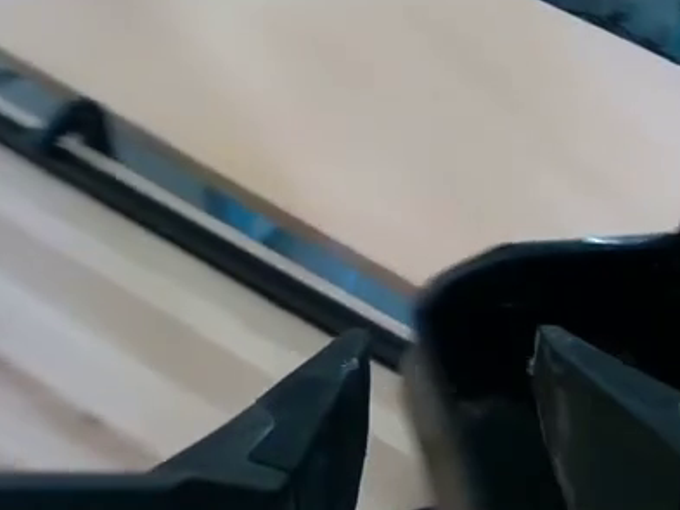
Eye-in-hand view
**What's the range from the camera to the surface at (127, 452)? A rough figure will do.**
around 0.37m

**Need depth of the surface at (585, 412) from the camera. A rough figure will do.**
around 0.08m

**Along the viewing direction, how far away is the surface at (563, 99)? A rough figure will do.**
around 0.75m

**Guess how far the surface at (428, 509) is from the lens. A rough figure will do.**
around 0.36m

